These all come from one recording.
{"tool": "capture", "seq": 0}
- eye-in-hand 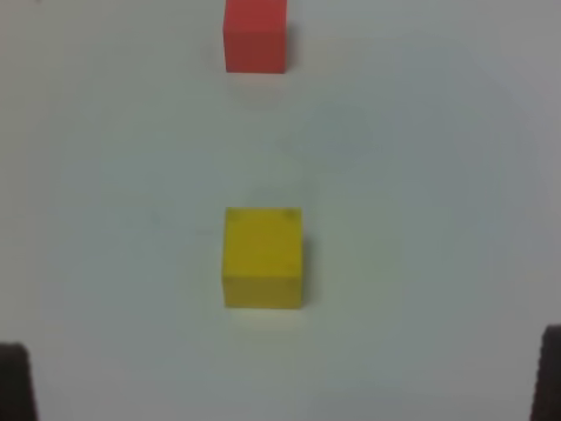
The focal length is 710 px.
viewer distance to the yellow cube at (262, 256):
0.35 metres
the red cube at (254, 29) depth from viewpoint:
0.44 metres
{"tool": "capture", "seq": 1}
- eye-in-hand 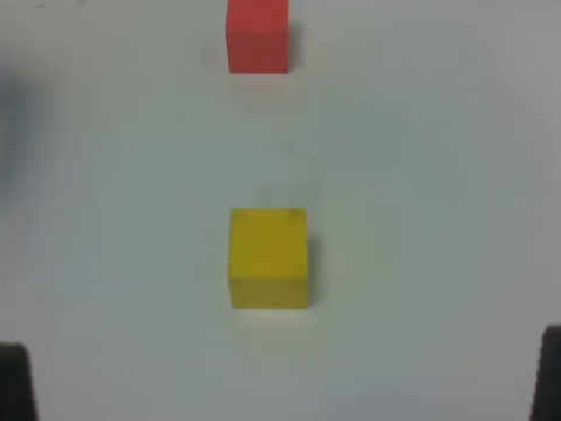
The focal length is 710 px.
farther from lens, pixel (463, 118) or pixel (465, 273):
pixel (463, 118)
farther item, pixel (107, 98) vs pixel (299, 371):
pixel (107, 98)
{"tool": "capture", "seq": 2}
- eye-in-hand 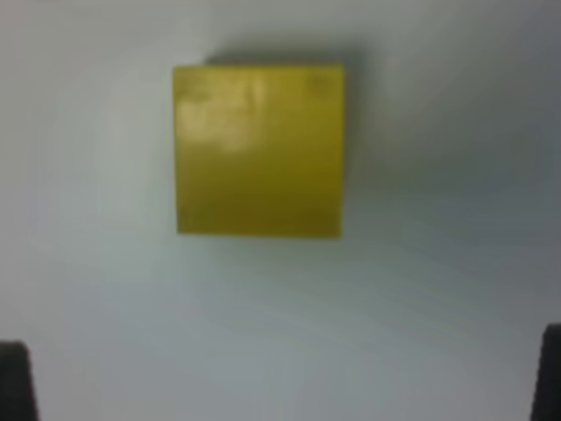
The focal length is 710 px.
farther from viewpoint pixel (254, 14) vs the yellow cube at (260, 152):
pixel (254, 14)
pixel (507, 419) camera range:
0.22 metres
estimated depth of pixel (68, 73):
0.20 metres
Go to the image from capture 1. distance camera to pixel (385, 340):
0.37 metres
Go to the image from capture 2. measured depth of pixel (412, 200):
0.21 metres
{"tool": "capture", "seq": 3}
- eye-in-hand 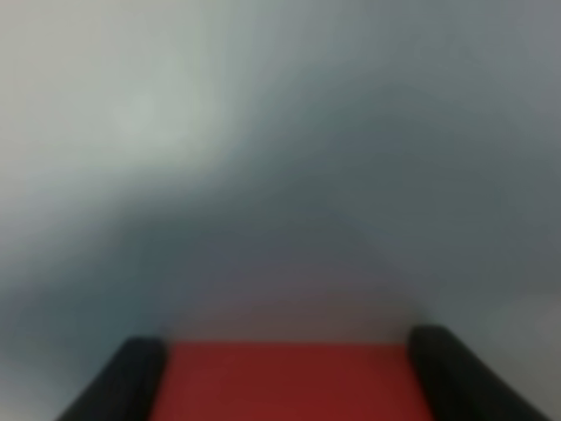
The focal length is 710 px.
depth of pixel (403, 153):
0.11 metres
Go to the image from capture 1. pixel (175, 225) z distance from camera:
0.41 metres
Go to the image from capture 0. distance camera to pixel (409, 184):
0.43 metres
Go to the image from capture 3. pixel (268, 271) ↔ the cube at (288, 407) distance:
0.02 metres
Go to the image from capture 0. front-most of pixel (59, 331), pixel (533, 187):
pixel (59, 331)
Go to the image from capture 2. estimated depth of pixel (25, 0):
0.20 metres
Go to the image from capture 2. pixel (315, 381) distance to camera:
0.22 metres
